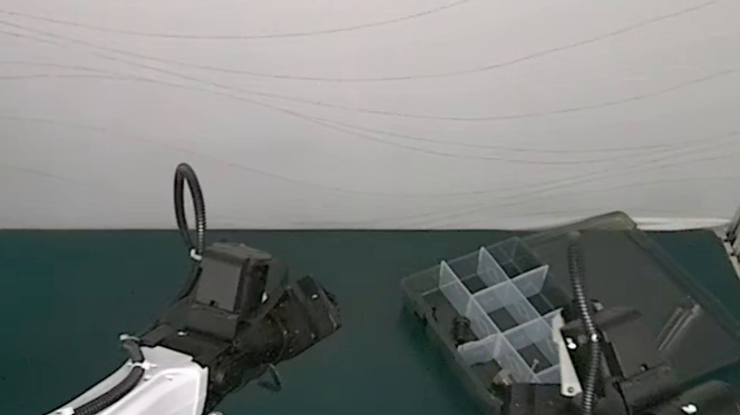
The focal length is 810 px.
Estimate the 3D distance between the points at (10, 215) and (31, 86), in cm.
25.8
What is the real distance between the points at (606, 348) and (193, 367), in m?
0.330
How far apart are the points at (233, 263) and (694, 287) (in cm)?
75.8
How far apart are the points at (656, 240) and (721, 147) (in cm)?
15.9
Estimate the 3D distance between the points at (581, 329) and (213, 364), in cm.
30.2
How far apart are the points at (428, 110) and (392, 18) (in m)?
0.155
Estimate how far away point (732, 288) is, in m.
1.195
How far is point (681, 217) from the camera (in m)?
1.278
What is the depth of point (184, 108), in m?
1.101
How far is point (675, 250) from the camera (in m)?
1.240
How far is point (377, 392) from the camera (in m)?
1.109
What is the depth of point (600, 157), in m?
1.196
